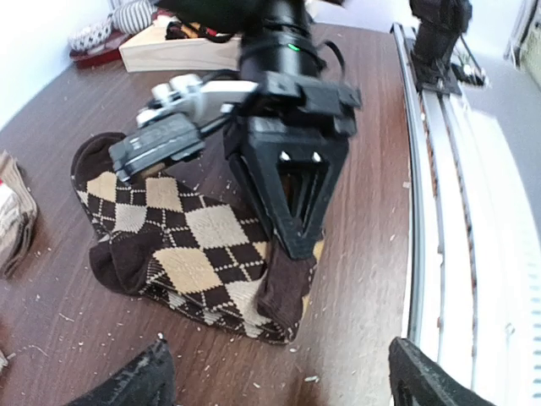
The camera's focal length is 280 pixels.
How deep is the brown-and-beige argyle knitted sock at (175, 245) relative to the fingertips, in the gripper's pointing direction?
96 millimeters.
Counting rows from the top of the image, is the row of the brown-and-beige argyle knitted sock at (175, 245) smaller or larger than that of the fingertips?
Smaller.
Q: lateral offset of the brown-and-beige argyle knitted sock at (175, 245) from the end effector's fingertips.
Left: 74 millimeters.
